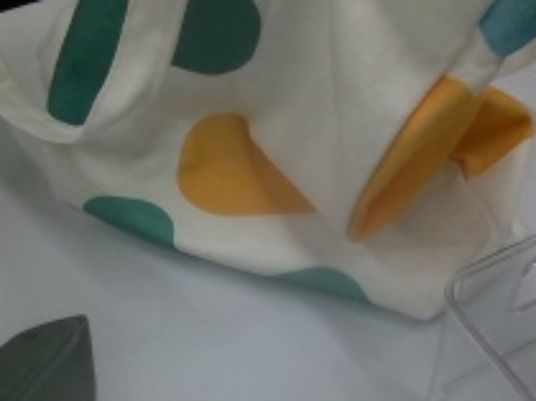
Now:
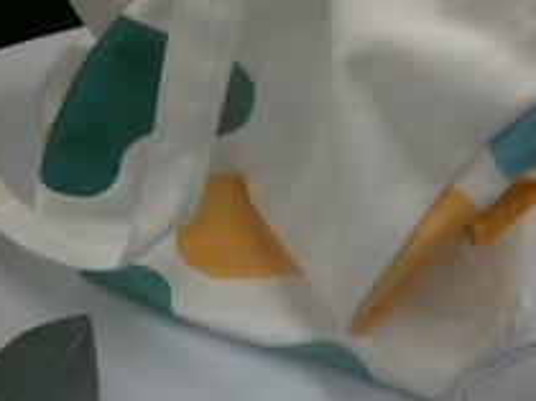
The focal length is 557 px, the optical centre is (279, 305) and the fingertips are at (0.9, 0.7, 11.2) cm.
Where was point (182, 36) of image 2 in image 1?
out of view
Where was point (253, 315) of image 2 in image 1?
[254, 246]
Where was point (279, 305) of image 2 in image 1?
[279, 237]
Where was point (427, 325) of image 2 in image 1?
[422, 249]
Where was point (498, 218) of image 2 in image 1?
[489, 153]
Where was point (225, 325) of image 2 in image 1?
[226, 257]
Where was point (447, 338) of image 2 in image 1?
[441, 260]
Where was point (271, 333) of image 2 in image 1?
[271, 262]
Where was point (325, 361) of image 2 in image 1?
[323, 288]
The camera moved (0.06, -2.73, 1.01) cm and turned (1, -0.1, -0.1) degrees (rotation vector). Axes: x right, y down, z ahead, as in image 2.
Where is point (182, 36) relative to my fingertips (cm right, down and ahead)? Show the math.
Match in image 1: out of view, so can't triangulate
Depth by eye ≈ 16.6 cm
Right of the camera = (x - centre x) * depth / focal length = (182 - 279) * 16.6 / 557 = -2.9 cm
Down from the camera = (y - centre y) * depth / focal length = (36 - 305) * 16.6 / 557 = -8.0 cm
Offset = (right, down, depth) - fingertips = (-2.9, -8.0, 16.6) - (0.9, 0.7, 11.2) = (-3.8, -8.7, 5.4) cm
Between the fingers? no
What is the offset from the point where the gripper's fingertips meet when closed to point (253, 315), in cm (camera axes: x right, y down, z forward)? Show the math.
Match in image 1: (254, 246)
Lens distortion: small
Corrected for the turn = (254, 246) rotated by (-1, 0.1, 0.1) degrees = (255, 256)
Parallax in y = 256 - 315 = -59 px
Pixels from centre = 256 - 305 = -49 px
Depth = (focal length * move down - pixels from centre * move ahead) / parallax = (557 * (-2.73) - (-49) * 1.01) / (-59) = (-1520.61 - (-49.49)) / (-59) = -1471.12 / (-59) = 24.9 cm
Right of the camera = (x - centre x) * depth / focal length = (253 - 279) * 24.9 / 557 = -1.2 cm
Down from the camera = (y - centre y) * depth / focal length = (315 - 305) * 24.9 / 557 = 0.4 cm
Offset = (right, down, depth) - fingertips = (-1.2, 0.4, 24.9) - (0.9, 0.7, 11.2) = (-2.1, -0.3, 13.7) cm
Between the fingers? no
